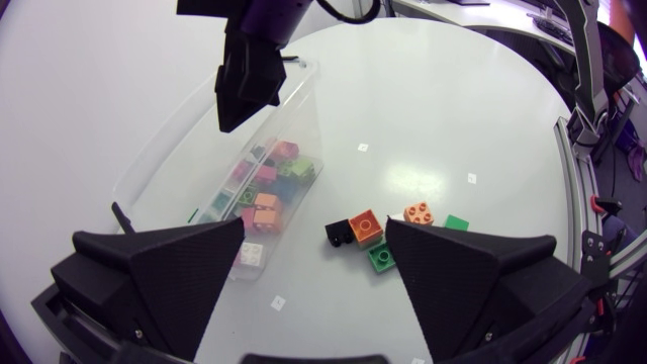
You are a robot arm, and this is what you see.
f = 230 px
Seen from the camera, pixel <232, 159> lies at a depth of 0.39 m.
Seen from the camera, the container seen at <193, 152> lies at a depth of 0.32 m.
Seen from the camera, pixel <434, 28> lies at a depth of 0.65 m.
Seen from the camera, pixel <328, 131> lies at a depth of 0.43 m.
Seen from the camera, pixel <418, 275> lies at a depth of 0.07 m.
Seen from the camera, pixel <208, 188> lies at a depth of 0.35 m.
